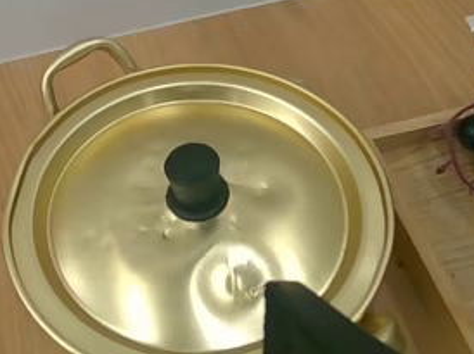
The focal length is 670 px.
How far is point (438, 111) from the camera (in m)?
0.415
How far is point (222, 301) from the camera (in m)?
0.271
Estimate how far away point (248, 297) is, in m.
0.271
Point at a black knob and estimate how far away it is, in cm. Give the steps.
Position in the image: (192, 168)
Edges: (196, 144), (196, 220)
Span in the image = 220 − 144 = 76 px
Physical span ≈ 3.3 cm
Depth = focal length × physical span / span in the image = 670 × 3.3 / 76 = 29.1 cm
